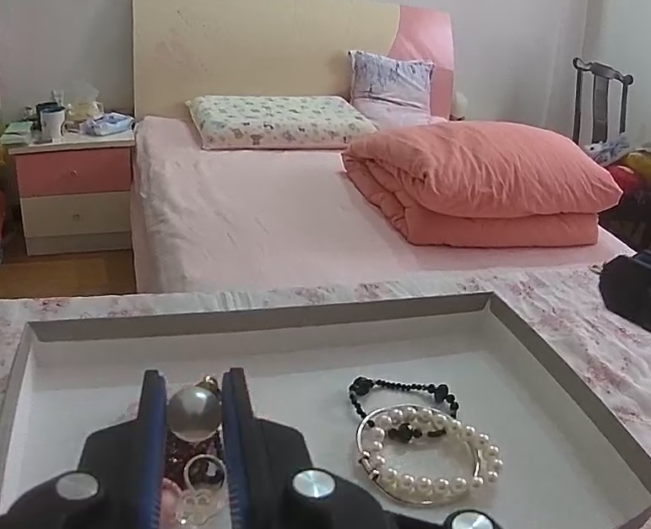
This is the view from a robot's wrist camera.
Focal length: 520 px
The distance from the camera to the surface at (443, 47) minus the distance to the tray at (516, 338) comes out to 1.97 m.
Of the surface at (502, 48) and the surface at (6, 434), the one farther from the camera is the surface at (502, 48).
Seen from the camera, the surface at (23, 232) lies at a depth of 1.80 m.
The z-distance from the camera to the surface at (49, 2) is 1.67 m.
